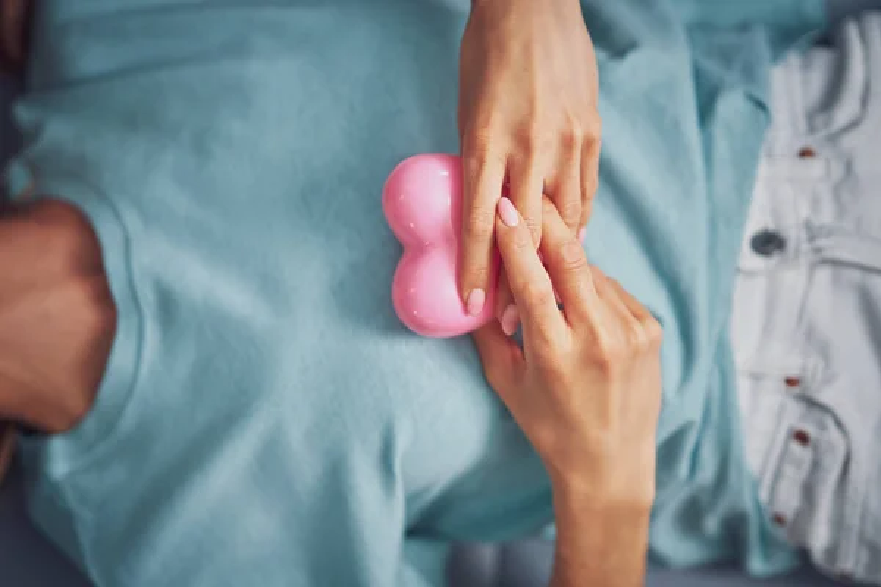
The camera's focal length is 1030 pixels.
Compute the real length of the pink silicone toy. I need it in inches.
Answer: 3.5 inches.
How far away from the viewer does the pink silicone toy sit? I need it in inches.
Answer: 19.8 inches.
